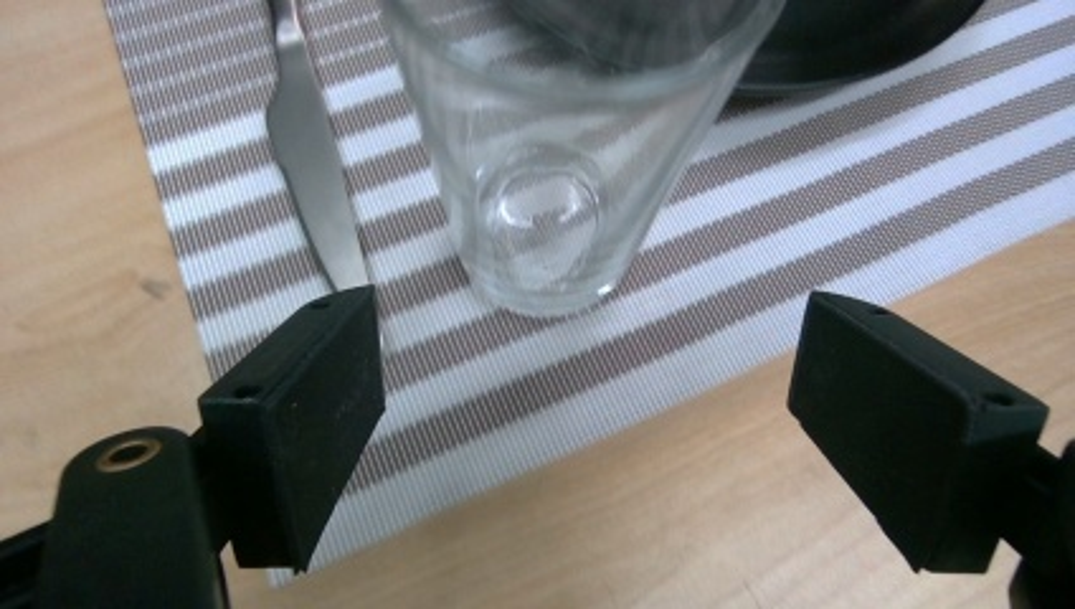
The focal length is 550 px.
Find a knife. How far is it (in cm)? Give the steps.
Position in the image: (297, 115)
Edge pixels: (274, 155), (332, 138)
Size in the image = sqrt((332 - 274)^2 + (155 - 138)^2) = 60 px
Real size ≈ 2.0 cm
Distance = focal length * real size / size in the image = 550 * 2.0 / 60 = 18.3 cm
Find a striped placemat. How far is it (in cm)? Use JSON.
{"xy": [855, 186], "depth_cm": 18.9}
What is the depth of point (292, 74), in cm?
19.5
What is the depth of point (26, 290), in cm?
17.3
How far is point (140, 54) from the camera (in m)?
0.199
